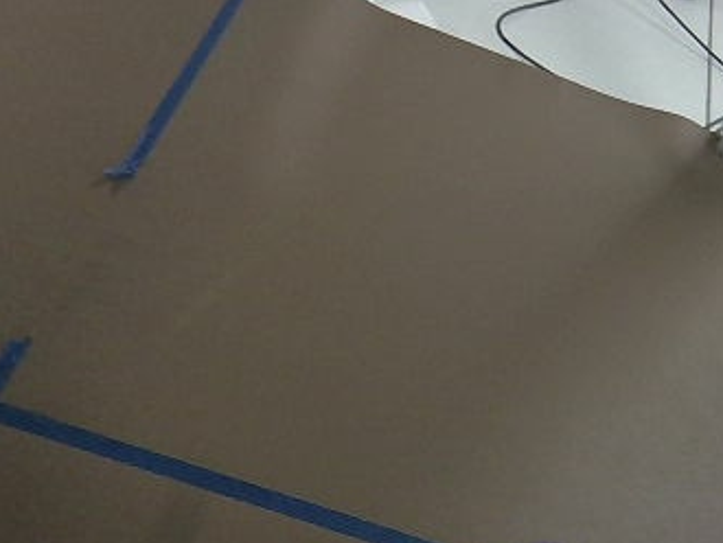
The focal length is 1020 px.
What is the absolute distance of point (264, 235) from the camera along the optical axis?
0.595 meters

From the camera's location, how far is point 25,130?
0.605 m

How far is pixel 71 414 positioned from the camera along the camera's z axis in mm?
500

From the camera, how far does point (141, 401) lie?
0.513 meters

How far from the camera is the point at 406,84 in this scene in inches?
27.84

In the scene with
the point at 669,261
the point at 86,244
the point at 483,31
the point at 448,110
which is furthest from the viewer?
the point at 483,31

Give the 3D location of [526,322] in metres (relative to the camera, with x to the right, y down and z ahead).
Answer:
(0.097, 0.031, 0.596)

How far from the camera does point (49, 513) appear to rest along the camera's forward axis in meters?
0.469

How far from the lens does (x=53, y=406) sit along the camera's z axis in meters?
0.502

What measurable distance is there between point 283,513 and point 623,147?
38.0 cm

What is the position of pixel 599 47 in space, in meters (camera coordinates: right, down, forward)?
(0.233, -0.221, 0.978)

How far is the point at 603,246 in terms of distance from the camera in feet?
2.139

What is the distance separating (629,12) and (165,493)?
0.754 m

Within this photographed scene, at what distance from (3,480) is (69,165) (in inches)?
7.66

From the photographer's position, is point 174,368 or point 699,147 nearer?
point 174,368

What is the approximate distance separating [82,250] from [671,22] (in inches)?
28.17

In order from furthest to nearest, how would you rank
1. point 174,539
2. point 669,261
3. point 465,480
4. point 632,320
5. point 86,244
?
point 669,261
point 632,320
point 86,244
point 465,480
point 174,539

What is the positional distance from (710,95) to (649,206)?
1.138ft

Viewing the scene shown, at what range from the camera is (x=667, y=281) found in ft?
2.115

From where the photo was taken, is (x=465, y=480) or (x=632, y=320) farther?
(x=632, y=320)

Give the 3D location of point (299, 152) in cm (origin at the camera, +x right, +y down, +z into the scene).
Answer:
(-3.8, -7.4, 64.3)

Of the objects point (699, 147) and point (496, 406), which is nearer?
point (496, 406)

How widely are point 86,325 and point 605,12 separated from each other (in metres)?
0.687
